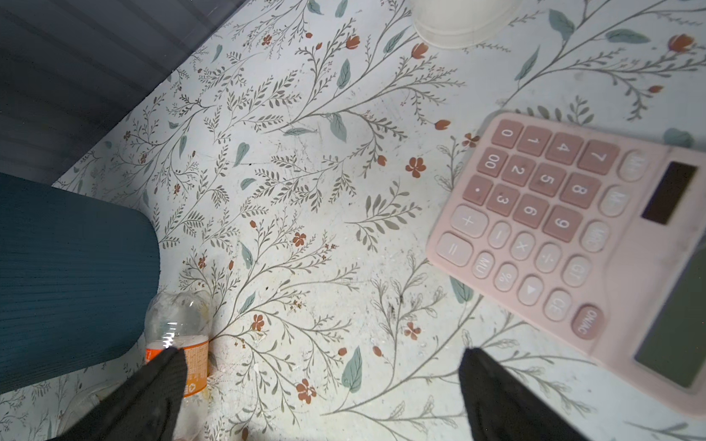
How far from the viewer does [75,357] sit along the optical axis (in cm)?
28.6

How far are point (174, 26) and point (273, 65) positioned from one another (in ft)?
0.689

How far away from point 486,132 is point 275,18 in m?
0.297

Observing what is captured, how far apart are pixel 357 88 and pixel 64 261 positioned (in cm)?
33.7

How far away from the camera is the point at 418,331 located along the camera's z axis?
230 millimetres

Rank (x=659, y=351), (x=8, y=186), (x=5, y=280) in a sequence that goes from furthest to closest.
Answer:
(x=8, y=186), (x=5, y=280), (x=659, y=351)

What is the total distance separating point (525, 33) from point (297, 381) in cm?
33.4

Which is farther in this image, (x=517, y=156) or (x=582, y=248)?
(x=517, y=156)

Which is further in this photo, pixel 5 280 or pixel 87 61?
pixel 87 61

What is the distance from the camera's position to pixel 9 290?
21.6cm

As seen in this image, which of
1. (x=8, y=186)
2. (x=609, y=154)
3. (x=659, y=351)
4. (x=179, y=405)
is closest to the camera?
(x=179, y=405)

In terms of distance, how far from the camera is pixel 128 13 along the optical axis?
0.351 meters

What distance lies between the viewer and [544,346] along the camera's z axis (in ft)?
0.661

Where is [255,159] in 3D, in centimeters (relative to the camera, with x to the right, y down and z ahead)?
(-11.6, -6.8, 32.0)

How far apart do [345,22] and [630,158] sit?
10.57 inches

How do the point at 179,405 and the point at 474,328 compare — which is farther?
the point at 474,328

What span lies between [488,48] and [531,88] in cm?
4.9

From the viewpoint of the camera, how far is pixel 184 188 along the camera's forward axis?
0.360 m

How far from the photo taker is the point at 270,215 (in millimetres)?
300

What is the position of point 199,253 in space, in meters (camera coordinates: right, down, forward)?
(-0.189, 0.037, 0.332)

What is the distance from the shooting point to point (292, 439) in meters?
0.254

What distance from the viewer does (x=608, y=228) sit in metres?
0.178

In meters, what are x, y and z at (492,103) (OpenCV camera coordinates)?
(0.110, -0.088, 0.233)
